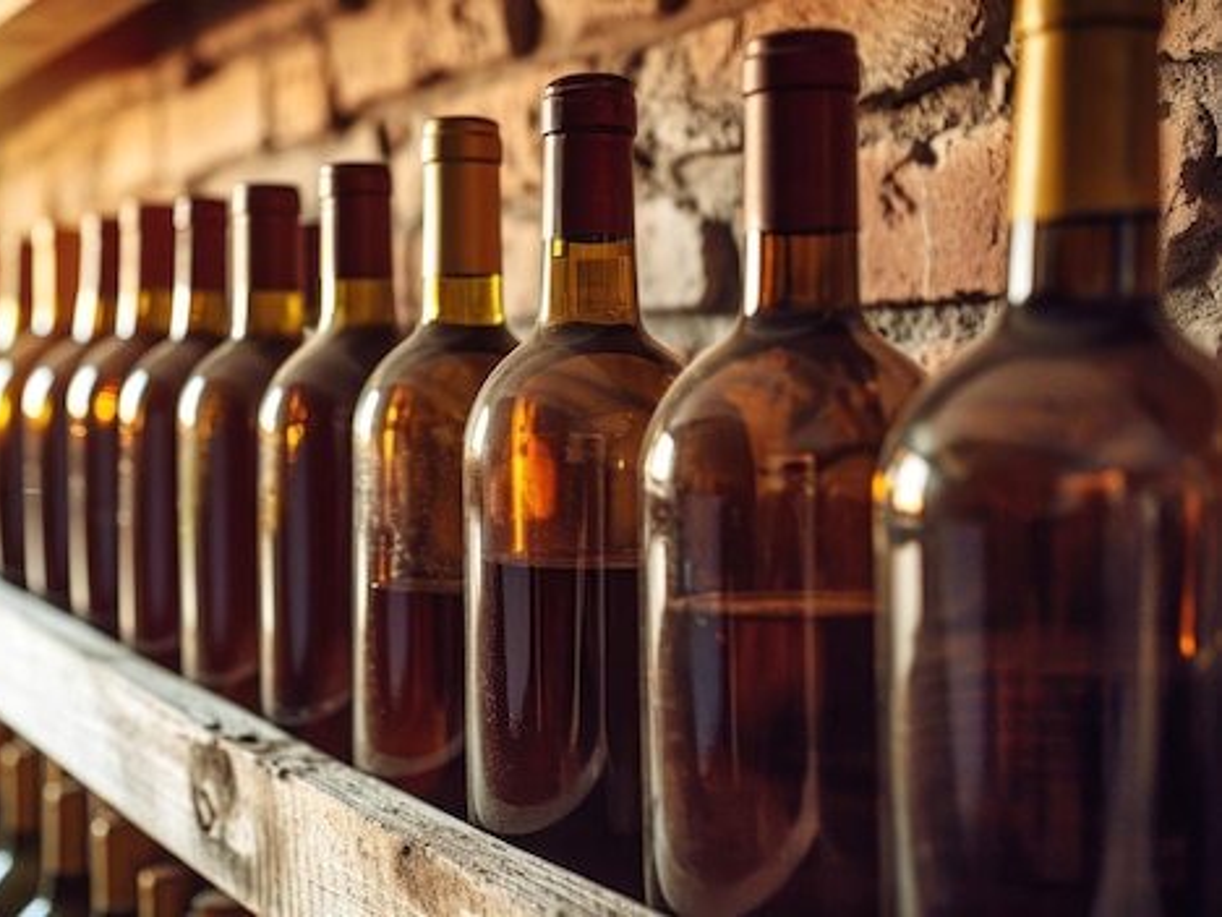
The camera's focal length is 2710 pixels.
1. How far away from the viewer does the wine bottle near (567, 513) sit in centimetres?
approximately 97.7 centimetres
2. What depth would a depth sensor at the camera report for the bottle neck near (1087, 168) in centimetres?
approximately 74.6 centimetres
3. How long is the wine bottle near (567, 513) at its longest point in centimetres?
approximately 28.2 centimetres
